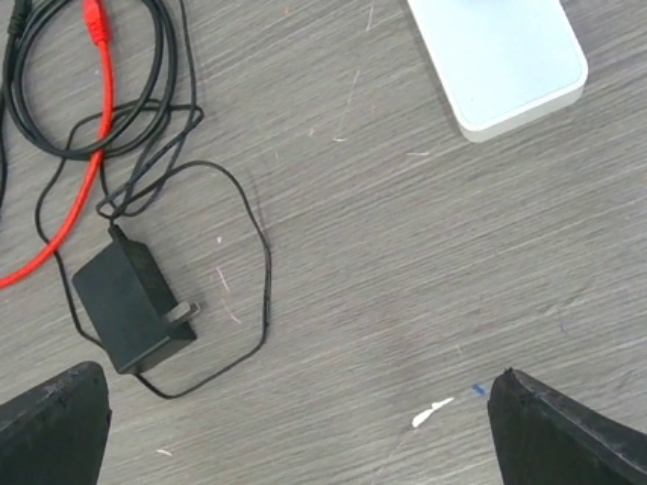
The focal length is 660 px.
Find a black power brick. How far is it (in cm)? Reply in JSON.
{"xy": [137, 314], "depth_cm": 38.7}
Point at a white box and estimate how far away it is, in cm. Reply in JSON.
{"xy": [503, 46], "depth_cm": 34.4}
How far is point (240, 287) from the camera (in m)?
0.403
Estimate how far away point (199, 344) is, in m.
0.408
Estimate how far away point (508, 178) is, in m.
0.360
